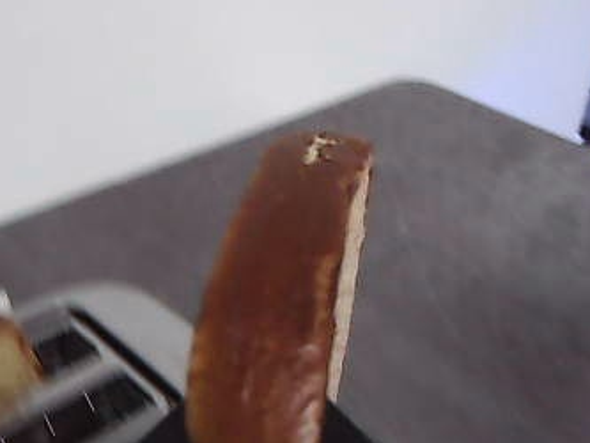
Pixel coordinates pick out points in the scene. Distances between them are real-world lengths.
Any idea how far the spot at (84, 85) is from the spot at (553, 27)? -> About 0.999 metres apart.
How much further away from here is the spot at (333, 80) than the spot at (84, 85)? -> Just about 0.287 metres.
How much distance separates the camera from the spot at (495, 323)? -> It's about 0.784 metres away.
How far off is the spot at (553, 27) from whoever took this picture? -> About 1.545 metres from the camera.
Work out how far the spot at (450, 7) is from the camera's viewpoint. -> Estimated at 1.285 metres.
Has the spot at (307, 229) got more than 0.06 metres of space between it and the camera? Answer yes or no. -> yes
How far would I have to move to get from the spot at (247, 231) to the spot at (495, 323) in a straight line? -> That's roughly 0.716 metres.
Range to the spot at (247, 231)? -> Somewhere near 0.104 metres.
